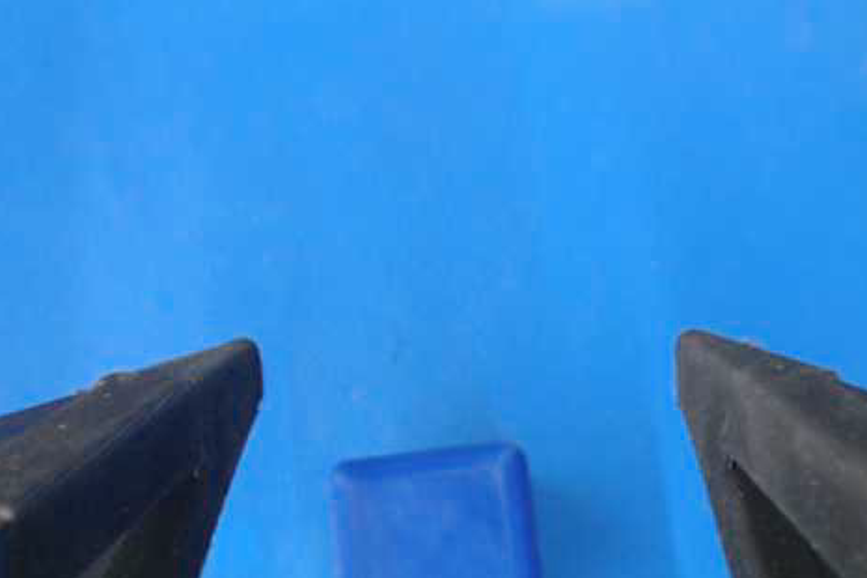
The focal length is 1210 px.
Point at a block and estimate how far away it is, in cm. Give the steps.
Pixel: (437, 554)
Edge pixels: (335, 566), (538, 549)
Size in the image = √((538 - 335)² + (566 - 549)²) = 204 px
Real size ≈ 3.7 cm
Depth = focal length × real size / size in the image = 1210 × 3.7 / 204 = 21.9 cm
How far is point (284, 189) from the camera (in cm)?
28.2
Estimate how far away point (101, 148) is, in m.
0.288
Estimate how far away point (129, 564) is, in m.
0.128
